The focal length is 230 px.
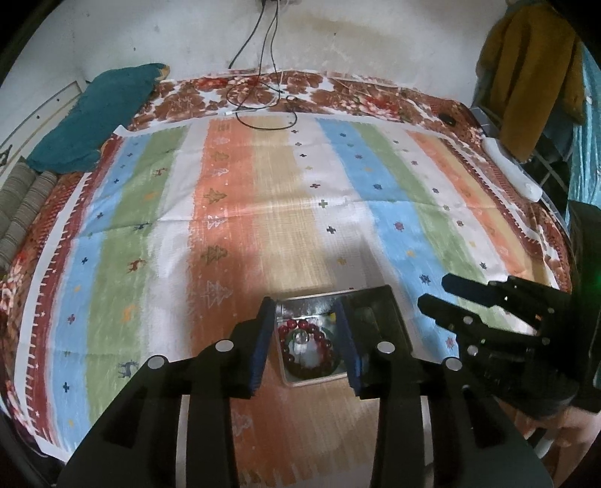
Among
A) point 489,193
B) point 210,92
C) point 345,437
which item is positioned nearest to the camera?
point 345,437

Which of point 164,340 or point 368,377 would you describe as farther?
point 164,340

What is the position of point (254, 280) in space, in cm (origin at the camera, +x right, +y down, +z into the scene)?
(-7.0, 4.6, 31.9)

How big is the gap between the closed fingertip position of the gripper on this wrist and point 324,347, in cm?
17.1

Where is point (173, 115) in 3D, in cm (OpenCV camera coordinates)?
(-44.3, -44.8, 59.6)

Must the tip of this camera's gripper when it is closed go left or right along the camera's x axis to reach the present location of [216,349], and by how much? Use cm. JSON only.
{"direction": "left", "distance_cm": 3.3}

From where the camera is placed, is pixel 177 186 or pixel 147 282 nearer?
pixel 147 282

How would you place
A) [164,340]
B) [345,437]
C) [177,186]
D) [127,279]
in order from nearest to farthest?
[345,437] → [164,340] → [127,279] → [177,186]

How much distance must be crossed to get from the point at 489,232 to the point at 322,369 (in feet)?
1.799

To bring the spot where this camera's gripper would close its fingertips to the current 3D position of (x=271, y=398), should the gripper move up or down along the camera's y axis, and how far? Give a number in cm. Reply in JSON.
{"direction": "down", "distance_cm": 14.1}

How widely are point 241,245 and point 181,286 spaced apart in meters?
0.113

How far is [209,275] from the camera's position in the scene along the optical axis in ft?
1.009

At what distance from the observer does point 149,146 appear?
48.9 cm

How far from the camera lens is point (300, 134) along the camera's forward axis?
0.575 m

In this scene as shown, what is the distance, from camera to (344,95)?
0.782 meters

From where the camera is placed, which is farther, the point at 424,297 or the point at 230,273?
the point at 230,273

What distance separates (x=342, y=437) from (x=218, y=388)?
0.234 metres

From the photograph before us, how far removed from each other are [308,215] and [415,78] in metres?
1.095

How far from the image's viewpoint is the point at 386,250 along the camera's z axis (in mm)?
382

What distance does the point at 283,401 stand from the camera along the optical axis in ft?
0.741

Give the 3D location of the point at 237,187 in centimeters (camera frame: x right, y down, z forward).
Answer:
(-12.9, -11.5, 42.4)

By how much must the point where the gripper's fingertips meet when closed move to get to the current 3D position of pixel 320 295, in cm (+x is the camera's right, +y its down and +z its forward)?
(1.8, 2.0, 12.4)

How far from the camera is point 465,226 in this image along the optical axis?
462 millimetres

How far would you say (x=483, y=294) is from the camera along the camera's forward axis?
0.146 metres

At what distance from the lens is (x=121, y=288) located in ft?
0.891

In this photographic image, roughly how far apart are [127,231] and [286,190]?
0.318 metres

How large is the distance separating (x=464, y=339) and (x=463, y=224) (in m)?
0.469
